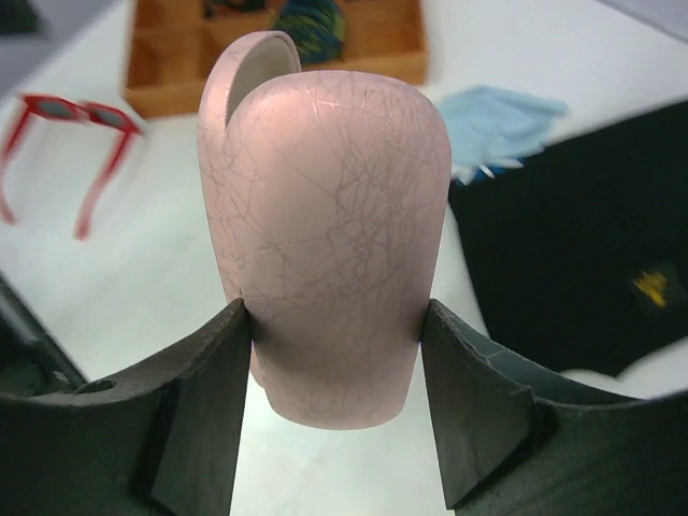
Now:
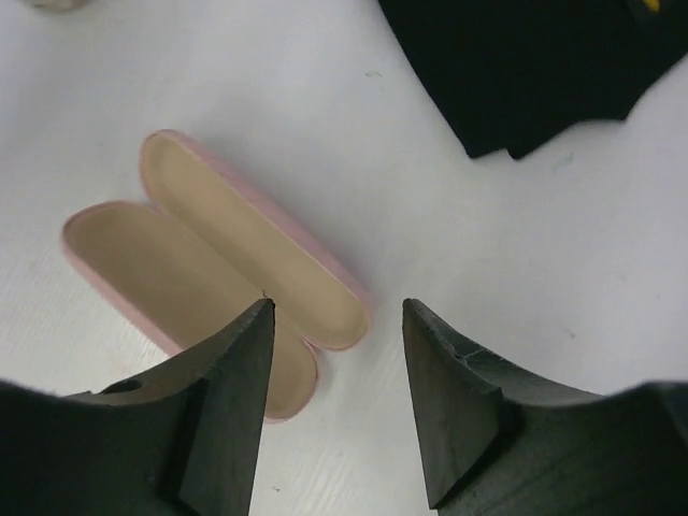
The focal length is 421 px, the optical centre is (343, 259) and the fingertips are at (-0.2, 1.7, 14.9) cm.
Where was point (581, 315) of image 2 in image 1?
out of view
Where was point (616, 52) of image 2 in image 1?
[620, 326]
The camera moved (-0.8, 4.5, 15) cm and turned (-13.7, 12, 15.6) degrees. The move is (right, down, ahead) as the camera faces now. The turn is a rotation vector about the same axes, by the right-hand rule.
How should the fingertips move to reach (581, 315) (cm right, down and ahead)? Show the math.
Same point in image 1: out of view, so can't triangulate
Depth: about 26.3 cm
Right of the camera = (x - centre x) * depth / focal length = (581 - 343) * 26.3 / 421 = 14.9 cm
Down from the camera = (y - centre y) * depth / focal length = (315 - 259) * 26.3 / 421 = 3.5 cm
From the fingertips = (right, down, depth) - fingertips = (14.9, 3.5, 26.3) - (-0.2, 1.7, 14.9) = (15.1, 1.8, 11.4) cm
Is that point where the fingertips would close? no
